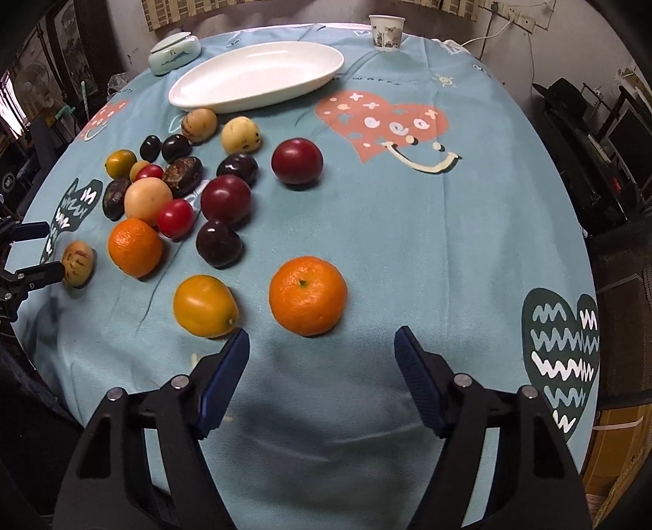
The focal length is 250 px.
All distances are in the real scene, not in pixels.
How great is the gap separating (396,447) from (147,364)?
16.8 centimetres

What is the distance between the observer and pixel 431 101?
251mm

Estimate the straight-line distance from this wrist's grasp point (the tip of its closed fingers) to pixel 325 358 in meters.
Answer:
0.02

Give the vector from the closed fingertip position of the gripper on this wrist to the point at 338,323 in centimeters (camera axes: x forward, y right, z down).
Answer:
(2.1, 0.8, -0.2)

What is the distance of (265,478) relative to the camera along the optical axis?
102 millimetres

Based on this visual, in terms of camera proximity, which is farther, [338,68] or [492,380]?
[338,68]

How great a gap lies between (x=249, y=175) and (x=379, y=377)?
175 millimetres

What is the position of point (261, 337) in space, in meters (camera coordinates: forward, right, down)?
(0.147, -0.038, 0.043)

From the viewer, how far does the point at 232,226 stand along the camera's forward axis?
183 mm

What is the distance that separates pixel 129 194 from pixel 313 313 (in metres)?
0.18

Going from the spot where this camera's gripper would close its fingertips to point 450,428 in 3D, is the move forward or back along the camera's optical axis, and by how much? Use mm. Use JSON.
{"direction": "back", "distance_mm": 75}

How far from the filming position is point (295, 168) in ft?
0.58

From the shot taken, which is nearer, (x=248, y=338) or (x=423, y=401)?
(x=423, y=401)

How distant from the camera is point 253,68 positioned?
0.30 m

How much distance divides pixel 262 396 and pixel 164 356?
73mm

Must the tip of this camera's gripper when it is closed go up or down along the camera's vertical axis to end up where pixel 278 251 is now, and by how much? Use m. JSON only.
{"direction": "up", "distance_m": 0.047}

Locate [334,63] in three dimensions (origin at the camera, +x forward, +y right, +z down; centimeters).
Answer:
(26.5, 1.7, -28.4)

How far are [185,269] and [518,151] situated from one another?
1.229 feet

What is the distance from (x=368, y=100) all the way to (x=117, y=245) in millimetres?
298

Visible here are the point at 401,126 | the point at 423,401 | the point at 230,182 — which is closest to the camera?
the point at 423,401

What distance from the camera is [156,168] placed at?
0.19 m

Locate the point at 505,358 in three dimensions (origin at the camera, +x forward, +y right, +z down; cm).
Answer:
(13.1, 12.7, 6.3)

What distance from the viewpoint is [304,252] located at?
0.565ft

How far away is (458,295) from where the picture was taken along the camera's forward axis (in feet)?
0.50

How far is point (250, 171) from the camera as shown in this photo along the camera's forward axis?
7.39 inches

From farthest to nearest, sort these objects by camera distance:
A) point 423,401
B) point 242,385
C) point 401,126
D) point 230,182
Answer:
1. point 401,126
2. point 230,182
3. point 242,385
4. point 423,401
